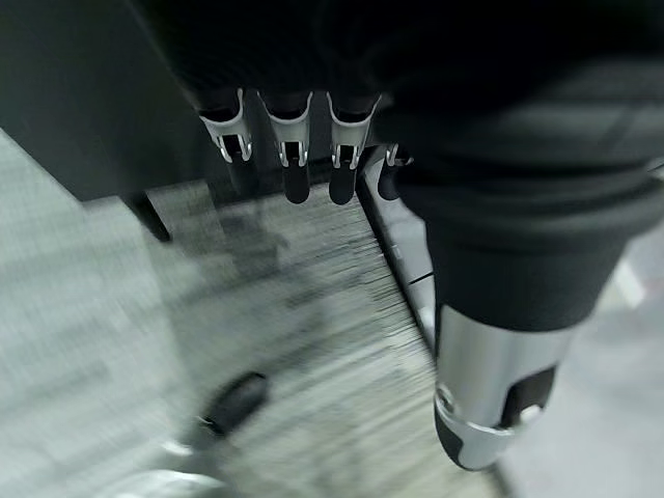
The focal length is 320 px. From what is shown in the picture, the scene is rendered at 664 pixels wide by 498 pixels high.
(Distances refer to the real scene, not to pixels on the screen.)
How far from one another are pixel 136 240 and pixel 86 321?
0.165 meters

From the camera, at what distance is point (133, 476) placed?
52.8 centimetres

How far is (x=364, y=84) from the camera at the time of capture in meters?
0.065

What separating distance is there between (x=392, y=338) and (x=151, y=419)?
47.1 cm

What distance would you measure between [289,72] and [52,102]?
0.296m

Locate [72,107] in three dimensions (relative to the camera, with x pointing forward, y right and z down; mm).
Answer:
(264, -218, -131)

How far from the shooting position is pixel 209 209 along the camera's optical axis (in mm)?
666

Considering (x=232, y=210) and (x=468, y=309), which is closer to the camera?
(x=468, y=309)

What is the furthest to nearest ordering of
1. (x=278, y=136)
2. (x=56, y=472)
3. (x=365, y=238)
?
1. (x=365, y=238)
2. (x=56, y=472)
3. (x=278, y=136)

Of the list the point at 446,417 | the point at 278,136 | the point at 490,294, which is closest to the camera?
the point at 490,294

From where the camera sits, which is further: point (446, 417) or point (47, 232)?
point (47, 232)

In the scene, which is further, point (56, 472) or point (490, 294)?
point (56, 472)

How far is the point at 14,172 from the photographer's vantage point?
59.7 cm

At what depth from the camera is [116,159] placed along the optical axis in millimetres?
338

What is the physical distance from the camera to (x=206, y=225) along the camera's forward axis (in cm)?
65.7

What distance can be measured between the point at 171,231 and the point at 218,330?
8.48 inches

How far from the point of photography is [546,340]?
6.9cm

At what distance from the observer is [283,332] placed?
644 millimetres

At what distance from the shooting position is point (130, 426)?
1.786 ft

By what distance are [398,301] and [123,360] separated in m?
0.539

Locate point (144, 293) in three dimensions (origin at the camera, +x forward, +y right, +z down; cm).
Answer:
(60.3, -35.9, 4.7)

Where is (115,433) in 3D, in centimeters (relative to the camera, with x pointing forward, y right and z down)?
(53.7, -36.9, 27.4)

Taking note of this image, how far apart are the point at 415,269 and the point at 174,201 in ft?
1.623
